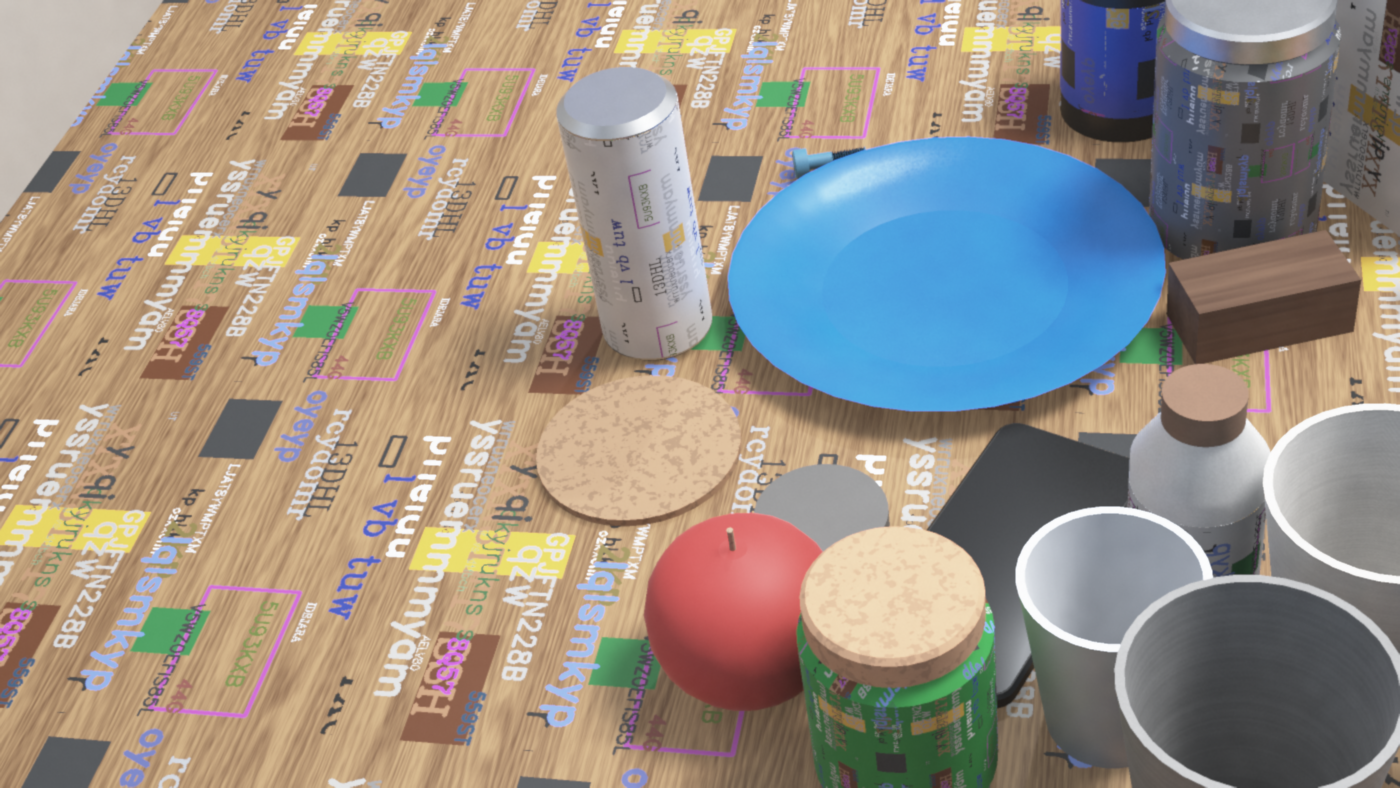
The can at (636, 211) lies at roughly 82 cm from the camera.
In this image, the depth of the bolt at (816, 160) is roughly 97 cm.
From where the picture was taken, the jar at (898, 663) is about 61 cm away.
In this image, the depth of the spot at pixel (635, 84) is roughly 81 cm.
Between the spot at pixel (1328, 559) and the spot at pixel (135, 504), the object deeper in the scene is the spot at pixel (135, 504).
